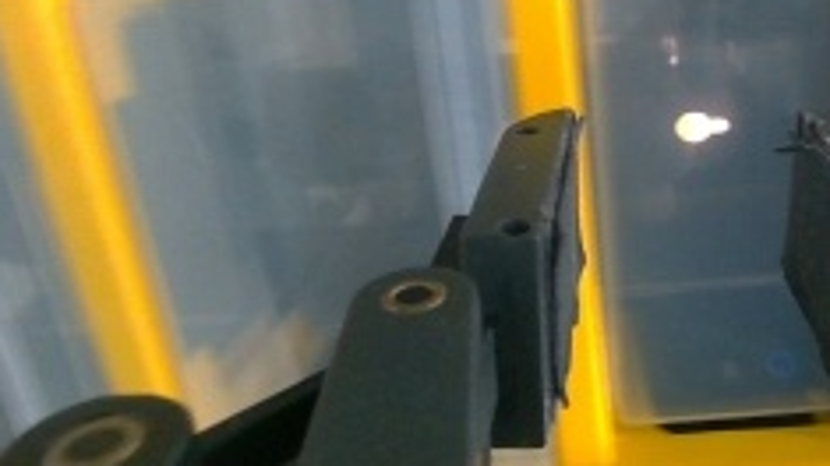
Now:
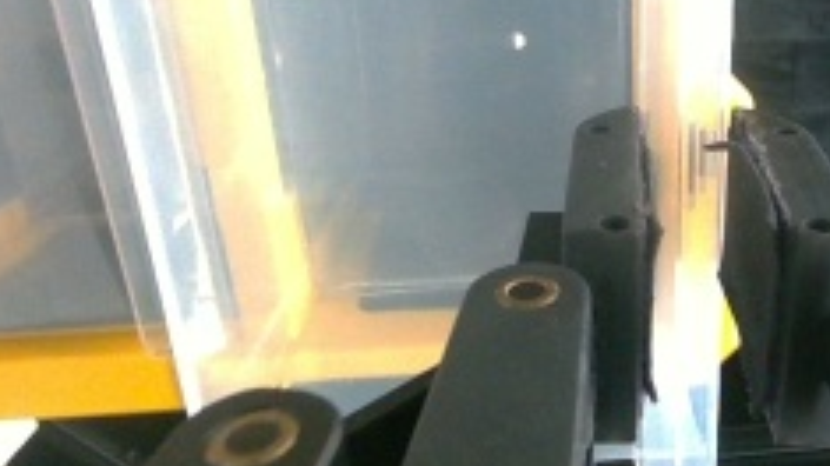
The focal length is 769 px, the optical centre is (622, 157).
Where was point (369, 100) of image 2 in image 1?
[682, 235]
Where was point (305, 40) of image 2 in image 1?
[628, 184]
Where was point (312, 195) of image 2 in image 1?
[625, 323]
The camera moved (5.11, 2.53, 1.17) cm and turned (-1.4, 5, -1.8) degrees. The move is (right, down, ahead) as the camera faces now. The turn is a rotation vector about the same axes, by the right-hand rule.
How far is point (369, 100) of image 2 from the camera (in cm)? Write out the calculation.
Same point in image 1: (682, 235)
Lens distortion: small
Without the rotation = (682, 235) rotated by (1.4, -5, 1.8) degrees = (613, 217)
Shift in x = 613 - 369 = 244 px
Pixels from centre = 613 - 622 = -9 px
Depth = (focal length * move right - pixels from centre * move ahead) / shift = (769 * 5.11 - (-9) * 1.17) / 244 = (3929.59 - (-10.53)) / 244 = 3940.12 / 244 = 16.1 cm
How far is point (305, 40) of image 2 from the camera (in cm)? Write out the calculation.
Same point in image 1: (628, 184)
Lens distortion: small
Without the rotation = (628, 184) rotated by (1.4, -5, 1.8) degrees = (560, 164)
Shift in x = 560 - 305 = 255 px
Pixels from centre = 560 - 622 = -62 px
Depth = (focal length * move right - pixels from centre * move ahead) / shift = (769 * 5.11 - (-62) * 1.17) / 255 = (3929.59 - (-72.54)) / 255 = 4002.13 / 255 = 15.7 cm
